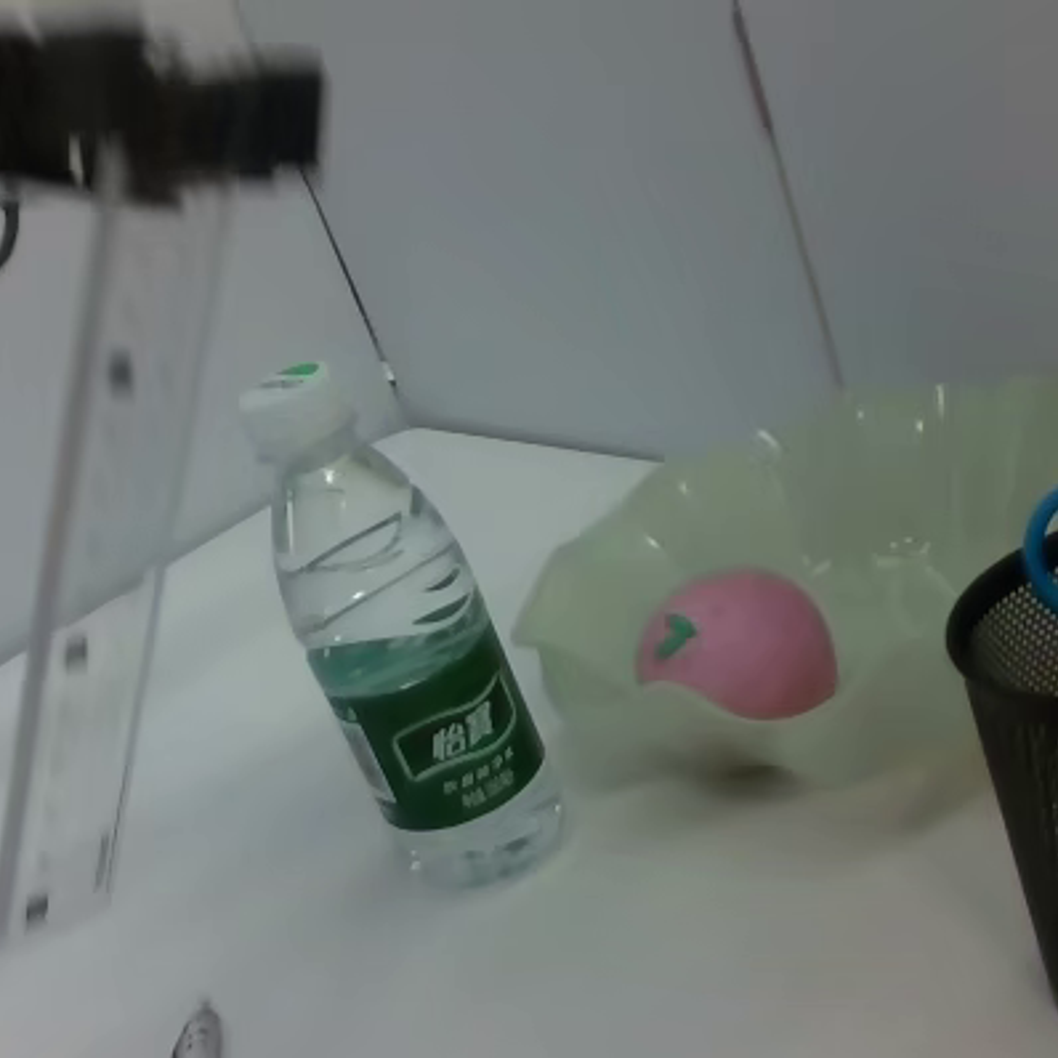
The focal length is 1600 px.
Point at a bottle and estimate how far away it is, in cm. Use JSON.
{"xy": [376, 583], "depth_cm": 49.2}
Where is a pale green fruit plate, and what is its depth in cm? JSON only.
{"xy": [897, 493], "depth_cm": 60.8}
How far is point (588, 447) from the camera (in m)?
0.86
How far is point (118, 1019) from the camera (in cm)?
55.6
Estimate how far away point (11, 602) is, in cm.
92.3
